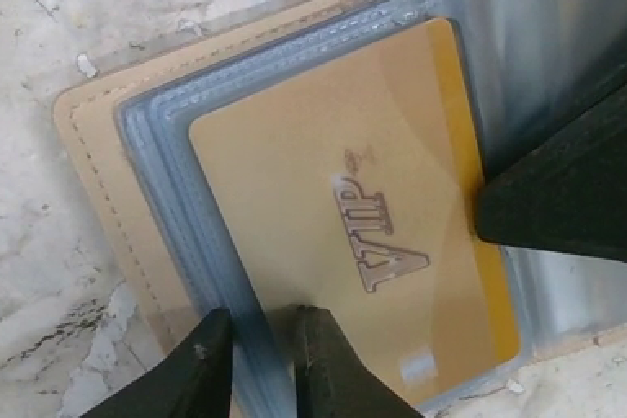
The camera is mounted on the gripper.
Is the gold card's width bigger than 8 centimeters? No.
